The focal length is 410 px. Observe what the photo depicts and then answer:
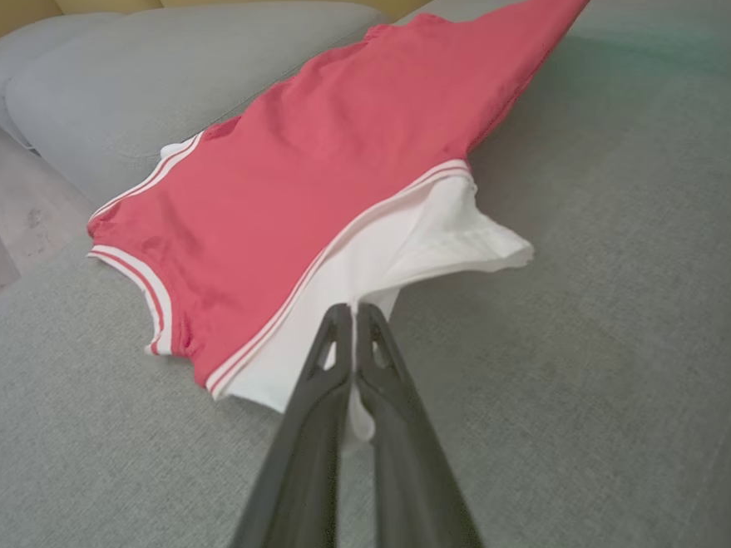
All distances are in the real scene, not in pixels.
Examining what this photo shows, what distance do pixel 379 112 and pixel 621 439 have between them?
0.910 ft

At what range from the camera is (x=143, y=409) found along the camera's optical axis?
0.209 metres

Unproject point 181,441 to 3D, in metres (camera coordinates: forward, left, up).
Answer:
(0.193, 0.091, -0.083)

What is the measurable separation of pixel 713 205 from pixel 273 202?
0.908ft

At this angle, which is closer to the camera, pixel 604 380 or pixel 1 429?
pixel 604 380

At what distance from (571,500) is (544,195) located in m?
0.171

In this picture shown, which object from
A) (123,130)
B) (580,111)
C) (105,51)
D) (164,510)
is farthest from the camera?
(105,51)

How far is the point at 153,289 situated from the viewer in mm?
261

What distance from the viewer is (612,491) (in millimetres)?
158

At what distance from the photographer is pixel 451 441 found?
0.572 ft

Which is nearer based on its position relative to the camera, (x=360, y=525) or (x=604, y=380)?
(x=360, y=525)

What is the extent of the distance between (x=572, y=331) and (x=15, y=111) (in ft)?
4.772

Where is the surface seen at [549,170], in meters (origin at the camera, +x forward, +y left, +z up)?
(0.266, -0.119, 0.067)

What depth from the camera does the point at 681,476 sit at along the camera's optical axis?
15.9 centimetres

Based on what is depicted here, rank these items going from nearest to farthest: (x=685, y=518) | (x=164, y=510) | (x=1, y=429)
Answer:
(x=685, y=518) → (x=164, y=510) → (x=1, y=429)

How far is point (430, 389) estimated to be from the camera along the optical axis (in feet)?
0.621

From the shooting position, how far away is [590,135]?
282 millimetres

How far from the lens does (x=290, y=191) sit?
0.295 m

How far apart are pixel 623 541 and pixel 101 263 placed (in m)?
0.366

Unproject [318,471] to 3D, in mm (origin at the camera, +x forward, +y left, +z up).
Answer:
(63, 7, -32)

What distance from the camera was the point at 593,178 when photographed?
0.841 ft

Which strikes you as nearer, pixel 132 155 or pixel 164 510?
pixel 164 510

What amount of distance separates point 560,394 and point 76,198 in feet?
5.028
